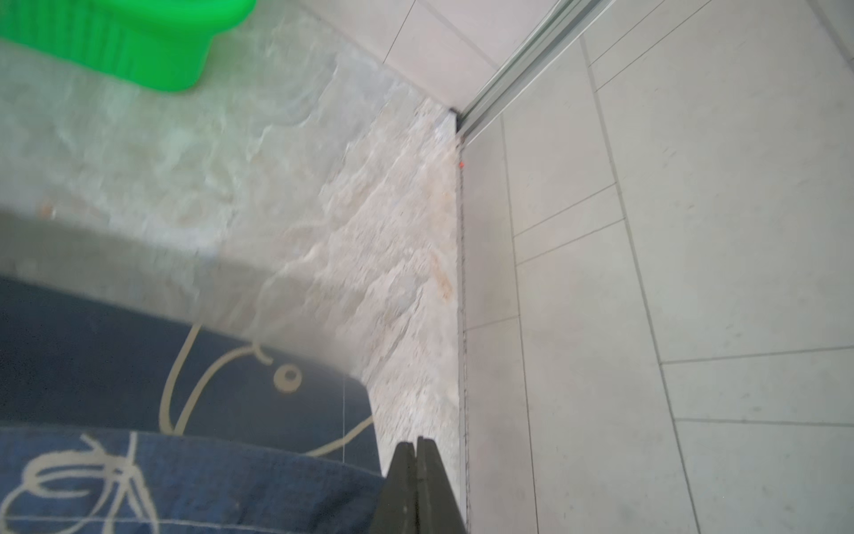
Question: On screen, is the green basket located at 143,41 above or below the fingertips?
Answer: above

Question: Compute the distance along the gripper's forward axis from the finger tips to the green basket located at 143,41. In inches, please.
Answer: 6.8 inches

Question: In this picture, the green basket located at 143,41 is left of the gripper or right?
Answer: left

